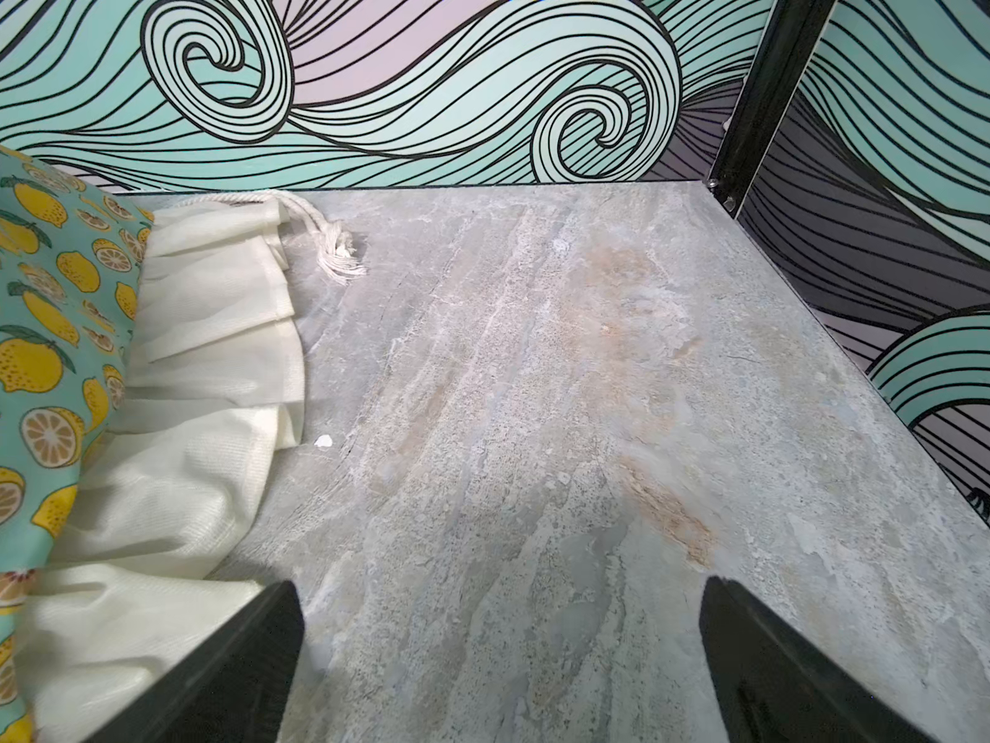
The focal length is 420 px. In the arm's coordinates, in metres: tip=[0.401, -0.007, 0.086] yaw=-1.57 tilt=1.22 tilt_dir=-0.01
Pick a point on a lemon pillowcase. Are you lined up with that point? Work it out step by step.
Lemon pillowcase: at (13, 246)
Where the gripper would land if lowered straight down: (475, 679)
Error right in the image: about -0.206 m
Error up in the image: about 0.127 m
Image right, in the arm's axes = (cos(yaw), sin(yaw)) = (cos(-1.57), sin(-1.57)) = (0.001, -1.000)
Image up, in the arm's axes = (-sin(yaw), cos(yaw)) = (1.000, 0.001)
Move = error right * image right + error up * image up = -0.206 * (0.001, -1.000) + 0.127 * (1.000, 0.001) = (0.127, 0.206) m
New position = tip + move = (0.401, -0.007) + (0.127, 0.206) = (0.528, 0.199) m
Distance to move = sqrt(0.127^2 + 0.206^2) = 0.242 m
Lined up (within 0.02 m)? 0.242 >= 0.02, so no
